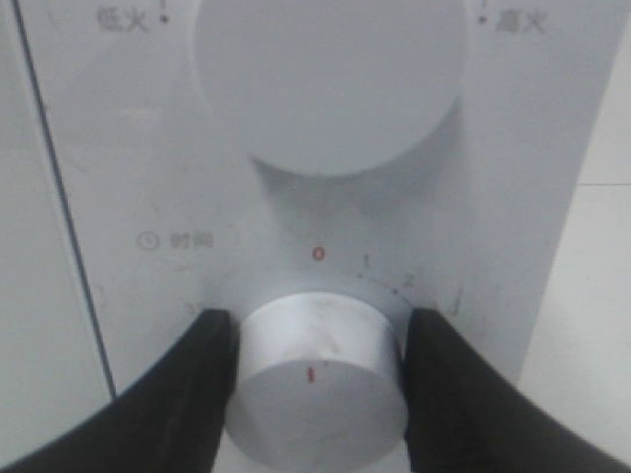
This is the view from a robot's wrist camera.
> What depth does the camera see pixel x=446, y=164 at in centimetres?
Depth: 10.4 cm.
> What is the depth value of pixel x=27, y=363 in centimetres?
Approximately 13.2 cm.
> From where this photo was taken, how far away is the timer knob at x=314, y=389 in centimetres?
Estimated at 11.1 cm.
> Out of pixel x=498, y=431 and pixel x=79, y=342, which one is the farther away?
I'd go with pixel x=79, y=342.
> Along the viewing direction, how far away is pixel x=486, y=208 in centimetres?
I'd estimate 10.9 cm.
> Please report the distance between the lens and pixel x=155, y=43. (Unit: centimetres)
The depth is 9.1 cm.
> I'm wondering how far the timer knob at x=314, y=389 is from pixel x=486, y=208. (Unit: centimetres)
About 4.6 cm, straight-line.
